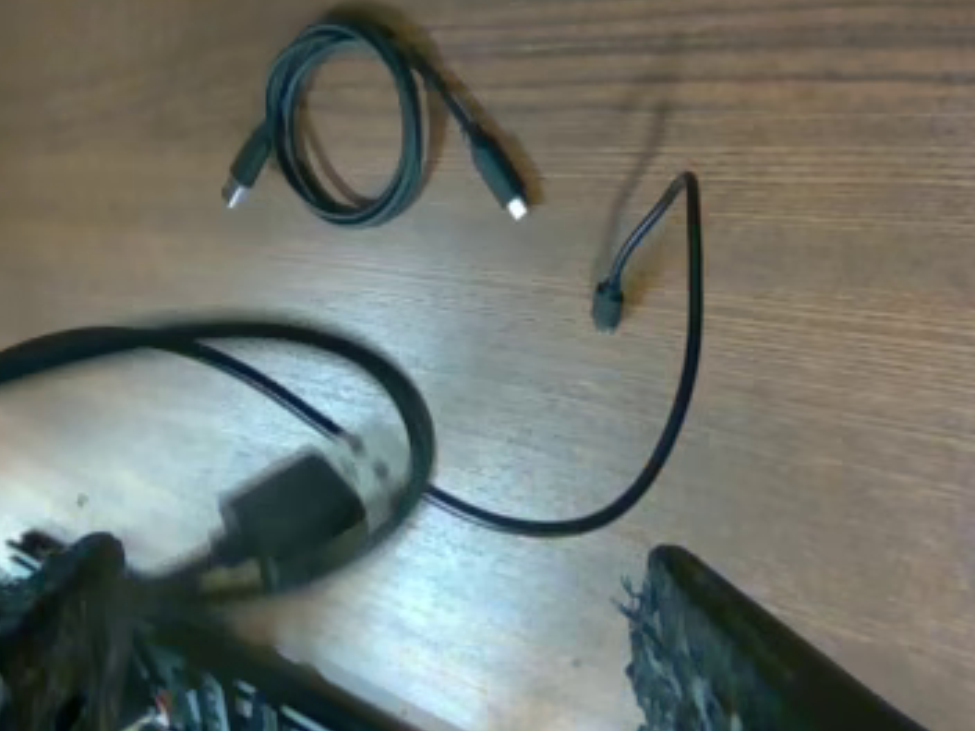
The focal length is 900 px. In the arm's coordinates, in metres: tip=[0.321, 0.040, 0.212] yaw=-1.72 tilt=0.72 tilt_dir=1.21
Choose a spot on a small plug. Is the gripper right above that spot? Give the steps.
Small plug: at (605, 308)
Going straight down, the gripper lands at: (900, 215)
Gap right in the picture ~ -0.090 m
Gap up in the picture ~ -0.049 m
Picture right, in the arm's axes = (cos(yaw), sin(yaw)) = (cos(-1.72), sin(-1.72)) = (-0.149, -0.989)
Picture up, in the arm's axes = (-sin(yaw), cos(yaw)) = (0.989, -0.149)
Move = gap right * picture right + gap up * picture up = -0.090 * (-0.149, -0.989) + (-0.049) * (0.989, -0.149) = (-0.035, 0.096) m
Target = tip + move = (0.321, 0.040) + (-0.035, 0.096) = (0.286, 0.136) m
Distance to move = sqrt((-0.035)**2 + 0.096**2) = 0.102 m
Lined up (within 0.02 m)? 0.102 >= 0.02, so no
